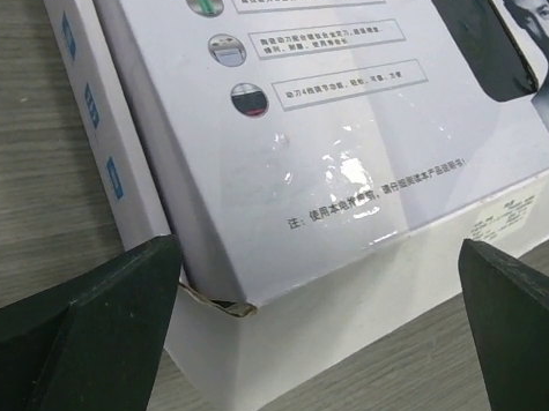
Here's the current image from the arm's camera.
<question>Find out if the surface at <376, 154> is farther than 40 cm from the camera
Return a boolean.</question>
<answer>false</answer>
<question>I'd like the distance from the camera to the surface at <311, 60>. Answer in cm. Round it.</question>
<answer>18 cm</answer>
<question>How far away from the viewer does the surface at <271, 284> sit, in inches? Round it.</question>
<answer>6 in</answer>
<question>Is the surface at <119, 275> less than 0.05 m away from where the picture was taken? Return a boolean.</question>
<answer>false</answer>
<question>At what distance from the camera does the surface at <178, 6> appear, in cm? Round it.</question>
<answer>17 cm</answer>
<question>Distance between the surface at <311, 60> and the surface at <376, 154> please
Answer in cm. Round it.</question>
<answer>4 cm</answer>
